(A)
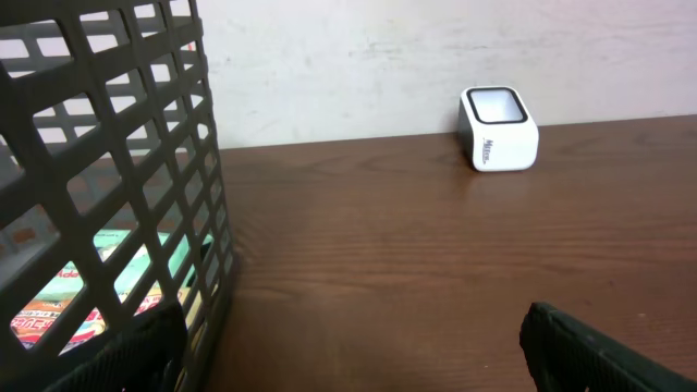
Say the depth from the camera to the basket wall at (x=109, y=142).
138 millimetres

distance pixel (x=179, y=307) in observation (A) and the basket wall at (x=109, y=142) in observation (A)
82 millimetres

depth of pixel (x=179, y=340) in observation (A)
94 millimetres

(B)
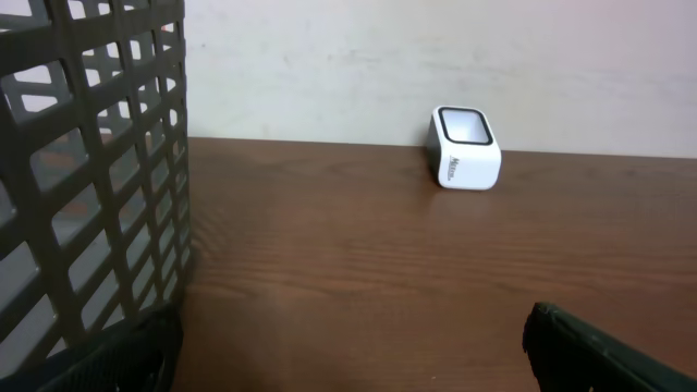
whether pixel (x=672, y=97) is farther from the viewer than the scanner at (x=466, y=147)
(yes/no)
yes

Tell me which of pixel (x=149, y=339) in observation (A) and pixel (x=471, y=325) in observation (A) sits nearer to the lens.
pixel (x=149, y=339) in observation (A)

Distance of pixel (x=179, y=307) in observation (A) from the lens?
95 millimetres

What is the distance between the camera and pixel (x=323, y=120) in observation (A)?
586 millimetres

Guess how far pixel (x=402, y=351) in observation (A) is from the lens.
268 millimetres

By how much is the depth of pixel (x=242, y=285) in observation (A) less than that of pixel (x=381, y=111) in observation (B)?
260 millimetres

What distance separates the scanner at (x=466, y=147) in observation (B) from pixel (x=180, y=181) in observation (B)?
378 millimetres

